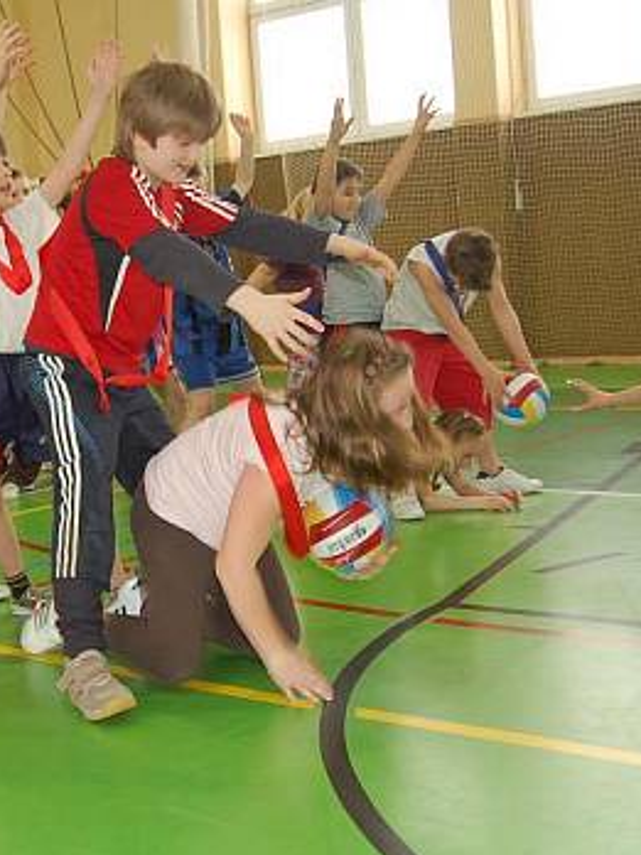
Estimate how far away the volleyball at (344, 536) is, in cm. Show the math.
Edge pixels: (346, 484), (346, 579)
Physical span ≈ 23.5 cm
Span in the image = 579 - 484 = 95 px
Focal length ≈ 1290 px
Distance = focal length × physical span / span in the image = 1290 × 23.5 / 95 = 319.1 cm
